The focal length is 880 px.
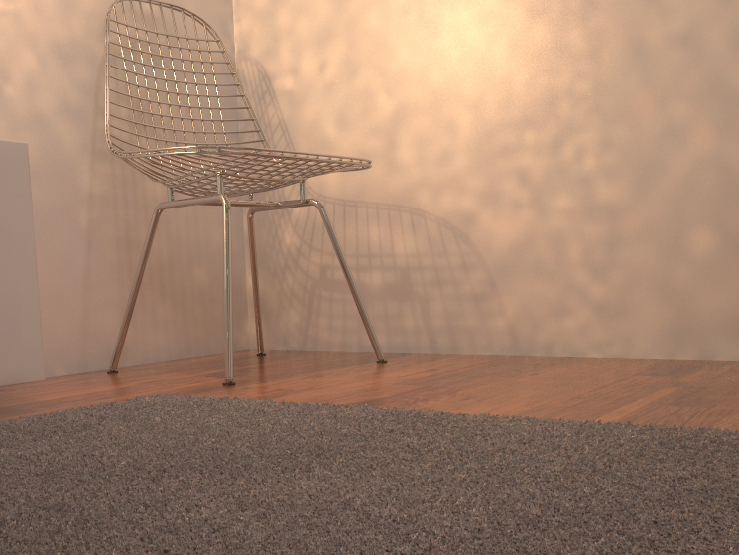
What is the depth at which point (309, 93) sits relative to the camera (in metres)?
2.42

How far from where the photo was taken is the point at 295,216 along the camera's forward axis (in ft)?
8.06

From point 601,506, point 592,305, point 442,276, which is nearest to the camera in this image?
point 601,506

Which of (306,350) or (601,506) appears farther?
(306,350)

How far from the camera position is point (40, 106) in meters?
2.00

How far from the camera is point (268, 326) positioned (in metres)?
2.52

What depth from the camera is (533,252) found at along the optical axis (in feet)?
6.80

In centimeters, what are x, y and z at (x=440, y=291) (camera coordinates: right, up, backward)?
(18, -4, -221)

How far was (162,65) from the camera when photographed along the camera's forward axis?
2.20 meters

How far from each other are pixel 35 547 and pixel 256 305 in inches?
66.6

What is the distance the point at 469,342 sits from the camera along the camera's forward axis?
217cm

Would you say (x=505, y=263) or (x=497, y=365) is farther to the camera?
(x=505, y=263)

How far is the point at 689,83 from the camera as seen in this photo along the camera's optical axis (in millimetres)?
1877

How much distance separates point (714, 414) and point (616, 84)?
3.20 feet

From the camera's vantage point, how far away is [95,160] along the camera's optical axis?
83.6 inches

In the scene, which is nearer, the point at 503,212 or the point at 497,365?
the point at 497,365

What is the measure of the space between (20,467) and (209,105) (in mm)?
1505

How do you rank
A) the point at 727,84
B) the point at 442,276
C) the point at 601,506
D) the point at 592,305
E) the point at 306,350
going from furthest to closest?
the point at 306,350, the point at 442,276, the point at 592,305, the point at 727,84, the point at 601,506

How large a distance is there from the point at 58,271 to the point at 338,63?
0.91 metres

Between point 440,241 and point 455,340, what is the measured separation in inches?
9.7

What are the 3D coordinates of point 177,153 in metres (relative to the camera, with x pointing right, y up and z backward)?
(-0.38, 0.24, -1.75)

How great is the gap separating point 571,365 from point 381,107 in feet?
2.82

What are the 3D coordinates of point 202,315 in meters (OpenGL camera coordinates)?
(-0.46, -0.10, -2.40)
